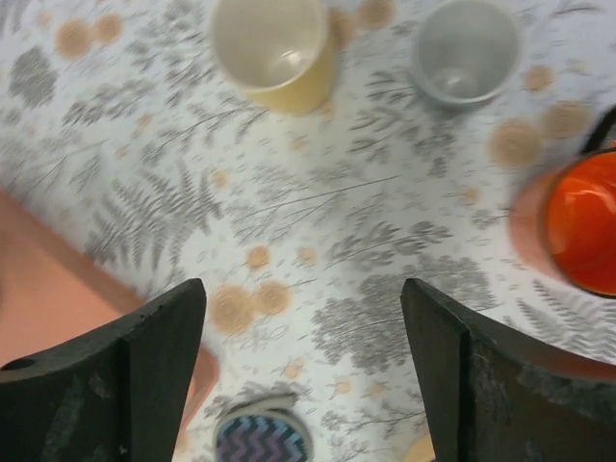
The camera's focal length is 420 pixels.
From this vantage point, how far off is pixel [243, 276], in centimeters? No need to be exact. 38 cm
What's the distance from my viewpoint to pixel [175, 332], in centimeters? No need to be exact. 12 cm
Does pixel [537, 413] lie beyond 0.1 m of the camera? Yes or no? no
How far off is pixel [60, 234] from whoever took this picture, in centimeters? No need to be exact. 42 cm
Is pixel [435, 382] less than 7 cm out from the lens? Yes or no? no
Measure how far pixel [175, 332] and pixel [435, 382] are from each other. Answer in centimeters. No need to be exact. 7 cm
